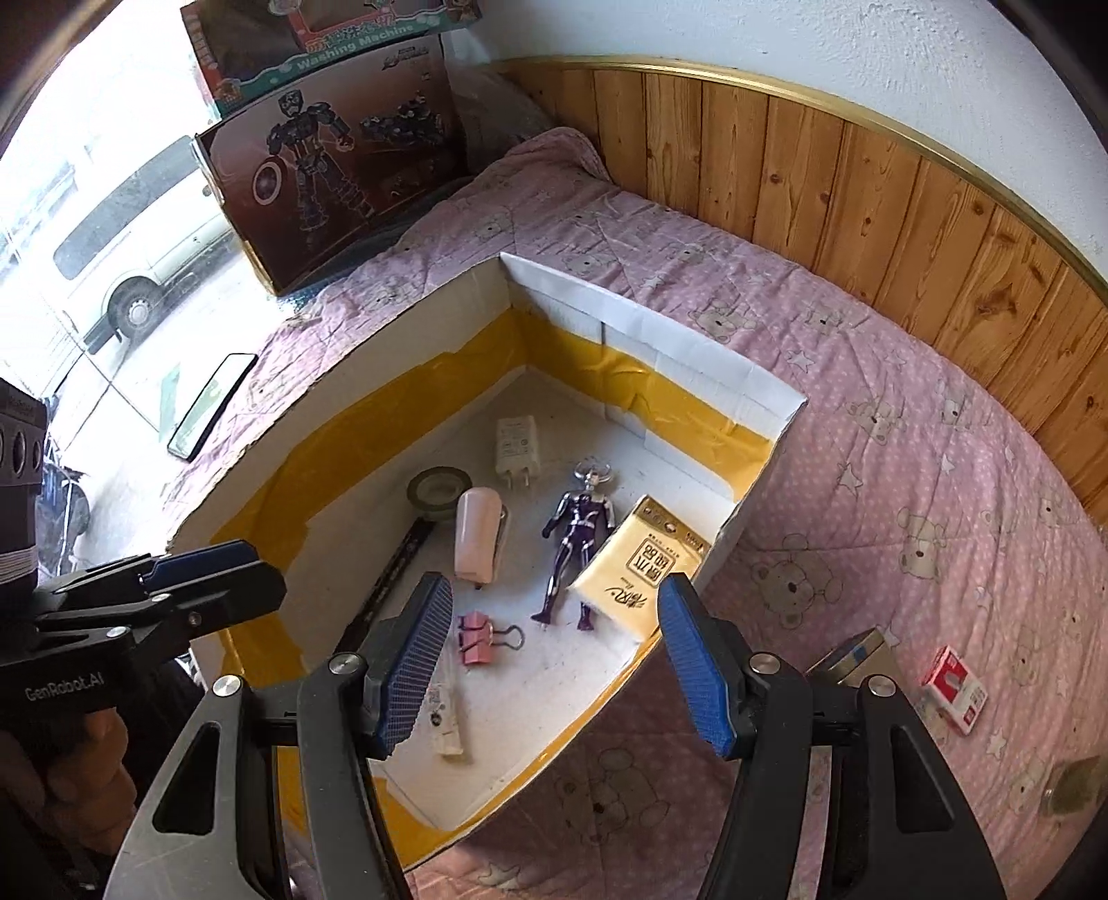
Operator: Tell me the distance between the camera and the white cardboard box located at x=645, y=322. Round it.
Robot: about 22 cm
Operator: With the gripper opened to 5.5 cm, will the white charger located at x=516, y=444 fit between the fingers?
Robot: yes
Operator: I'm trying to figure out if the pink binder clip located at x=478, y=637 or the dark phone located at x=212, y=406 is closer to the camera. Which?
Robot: the pink binder clip
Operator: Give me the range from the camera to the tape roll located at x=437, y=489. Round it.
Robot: about 30 cm
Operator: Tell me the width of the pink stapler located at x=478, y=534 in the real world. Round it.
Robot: about 3 cm
